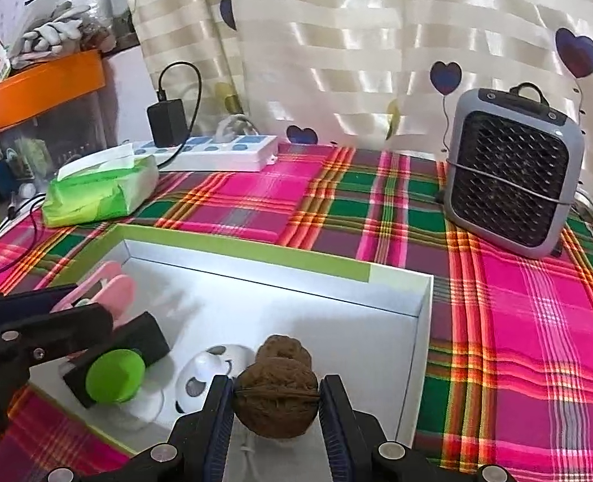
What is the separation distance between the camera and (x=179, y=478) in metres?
0.06

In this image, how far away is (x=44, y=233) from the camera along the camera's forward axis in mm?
342

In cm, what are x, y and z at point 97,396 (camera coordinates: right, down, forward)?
(-9.6, 7.1, 13.4)

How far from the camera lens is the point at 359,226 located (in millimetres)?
309

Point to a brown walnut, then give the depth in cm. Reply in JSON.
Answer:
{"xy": [278, 400], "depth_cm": 10.2}

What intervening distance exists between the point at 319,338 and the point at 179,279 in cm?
11.9

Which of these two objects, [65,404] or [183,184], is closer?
[65,404]

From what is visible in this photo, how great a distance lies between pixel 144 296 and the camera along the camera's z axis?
238 millimetres

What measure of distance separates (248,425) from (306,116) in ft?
1.46

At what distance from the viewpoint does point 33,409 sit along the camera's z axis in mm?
153

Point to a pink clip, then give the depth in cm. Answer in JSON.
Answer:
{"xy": [111, 287], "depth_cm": 13.9}

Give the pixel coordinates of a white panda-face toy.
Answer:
(213,369)

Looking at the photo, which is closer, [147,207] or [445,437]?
[445,437]

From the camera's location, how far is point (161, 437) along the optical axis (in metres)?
0.15

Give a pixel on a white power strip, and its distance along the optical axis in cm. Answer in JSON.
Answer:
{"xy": [227, 152], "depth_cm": 42.1}

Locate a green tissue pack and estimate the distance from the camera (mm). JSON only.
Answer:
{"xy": [100, 191], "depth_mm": 343}

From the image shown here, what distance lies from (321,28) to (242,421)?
442 mm

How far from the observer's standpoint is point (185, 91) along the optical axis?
1.638ft

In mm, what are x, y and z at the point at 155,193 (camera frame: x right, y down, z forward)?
(-169, -62, 397)

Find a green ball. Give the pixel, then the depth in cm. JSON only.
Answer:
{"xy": [115, 376], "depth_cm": 14.5}

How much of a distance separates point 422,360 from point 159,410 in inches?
5.46

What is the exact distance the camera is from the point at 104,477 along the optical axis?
6.1 cm

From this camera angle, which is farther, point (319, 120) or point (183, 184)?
point (319, 120)
